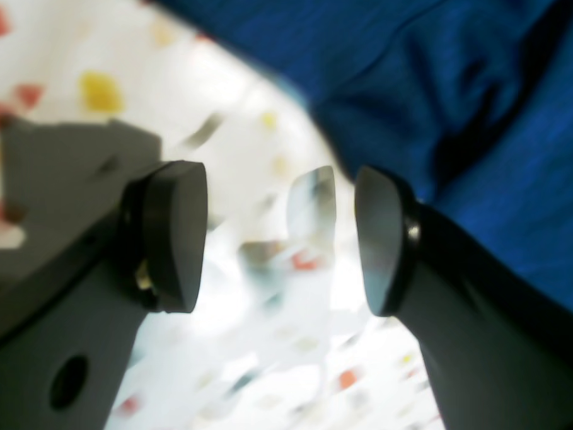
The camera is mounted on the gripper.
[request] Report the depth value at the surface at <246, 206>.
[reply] about 11.9cm
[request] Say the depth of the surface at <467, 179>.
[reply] about 13.9cm
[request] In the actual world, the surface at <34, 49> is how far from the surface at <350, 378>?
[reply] about 16.8cm
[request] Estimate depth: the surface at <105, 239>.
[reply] about 7.6cm
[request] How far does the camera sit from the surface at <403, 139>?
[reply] about 12.7cm
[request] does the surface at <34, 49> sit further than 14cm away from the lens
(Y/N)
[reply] N
